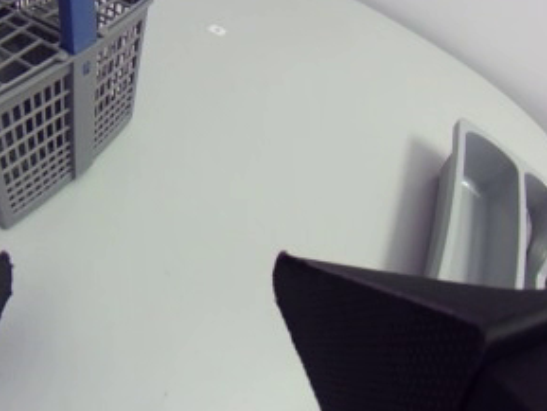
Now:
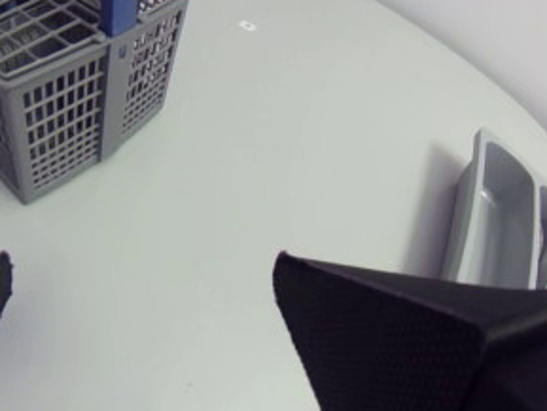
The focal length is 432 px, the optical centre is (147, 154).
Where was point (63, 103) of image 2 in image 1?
[32, 125]
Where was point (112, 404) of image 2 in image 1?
out of view
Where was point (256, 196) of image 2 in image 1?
[232, 202]
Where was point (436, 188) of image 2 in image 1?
[417, 181]
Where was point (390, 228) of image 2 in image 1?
[373, 223]
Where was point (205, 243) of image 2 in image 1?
[183, 254]
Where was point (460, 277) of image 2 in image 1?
[445, 269]
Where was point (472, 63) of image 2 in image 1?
[448, 51]
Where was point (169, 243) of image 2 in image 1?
[147, 256]
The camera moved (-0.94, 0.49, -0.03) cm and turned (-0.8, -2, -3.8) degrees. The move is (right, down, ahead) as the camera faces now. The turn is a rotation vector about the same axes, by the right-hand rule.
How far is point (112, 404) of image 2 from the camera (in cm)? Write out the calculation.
Same point in image 1: out of view, so can't triangulate
Estimated depth ~ 21.7 cm
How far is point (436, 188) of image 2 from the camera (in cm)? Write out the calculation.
Same point in image 1: (417, 181)
Lens distortion: too large to triangulate
Estimated depth ~ 34.9 cm
